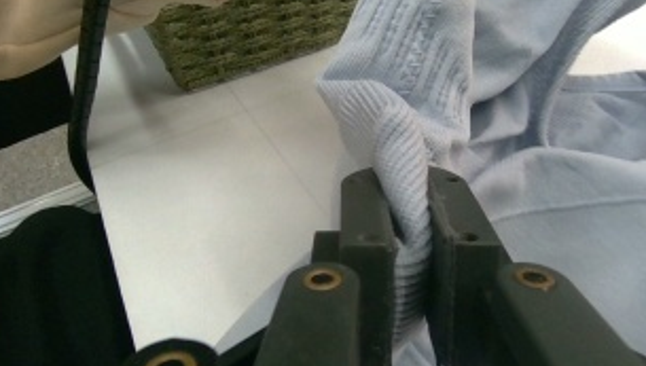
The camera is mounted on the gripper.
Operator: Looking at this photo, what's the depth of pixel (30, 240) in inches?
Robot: 14.1 inches
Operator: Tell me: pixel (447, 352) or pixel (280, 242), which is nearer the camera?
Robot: pixel (447, 352)
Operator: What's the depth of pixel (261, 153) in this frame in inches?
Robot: 11.8 inches
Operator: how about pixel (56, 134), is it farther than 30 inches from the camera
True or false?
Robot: true
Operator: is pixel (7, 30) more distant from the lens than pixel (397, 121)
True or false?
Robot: true
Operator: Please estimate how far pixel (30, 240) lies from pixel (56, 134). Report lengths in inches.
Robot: 49.3 inches
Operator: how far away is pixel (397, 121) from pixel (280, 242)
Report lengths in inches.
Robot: 6.0 inches
